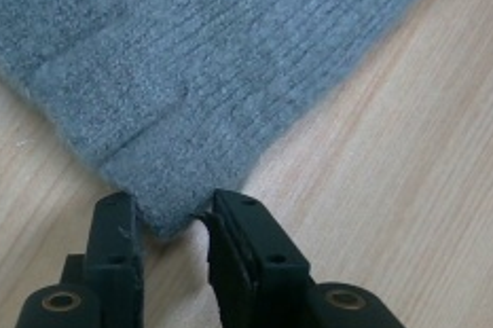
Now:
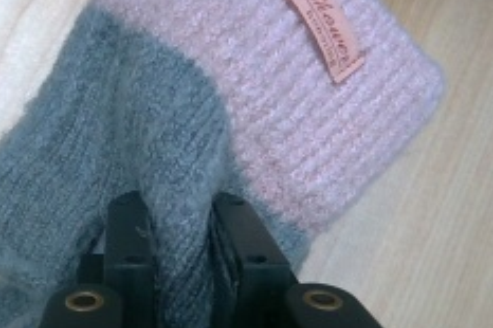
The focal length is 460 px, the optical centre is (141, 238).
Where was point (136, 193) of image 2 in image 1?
moved
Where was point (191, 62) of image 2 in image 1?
out of view
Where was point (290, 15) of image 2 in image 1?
out of view
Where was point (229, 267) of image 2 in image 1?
on the gripper
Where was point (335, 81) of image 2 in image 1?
out of view
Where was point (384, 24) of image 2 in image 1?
out of view
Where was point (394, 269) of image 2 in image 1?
out of view
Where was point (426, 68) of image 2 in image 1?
out of view
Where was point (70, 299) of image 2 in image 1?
on the gripper
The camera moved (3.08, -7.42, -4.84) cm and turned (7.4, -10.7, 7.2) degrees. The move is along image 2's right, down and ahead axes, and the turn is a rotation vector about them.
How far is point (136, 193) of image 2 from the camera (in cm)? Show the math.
Match in image 1: it moved, so can't triangulate
Estimated depth: about 10.5 cm
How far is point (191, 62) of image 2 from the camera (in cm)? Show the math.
Match in image 1: out of view, so can't triangulate
Estimated depth: about 10.5 cm
